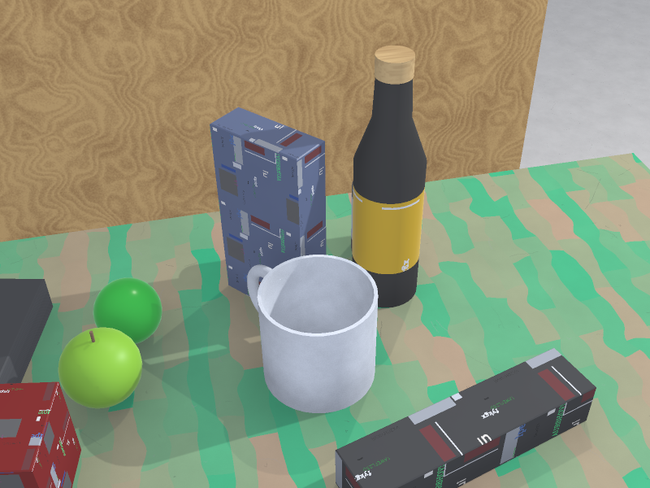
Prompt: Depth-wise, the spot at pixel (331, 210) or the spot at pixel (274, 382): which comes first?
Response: The spot at pixel (274, 382).

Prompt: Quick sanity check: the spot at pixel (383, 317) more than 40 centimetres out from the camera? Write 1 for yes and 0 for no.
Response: 1

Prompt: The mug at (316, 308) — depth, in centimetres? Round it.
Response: 67 centimetres.

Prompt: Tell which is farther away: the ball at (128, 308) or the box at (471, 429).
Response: The ball.

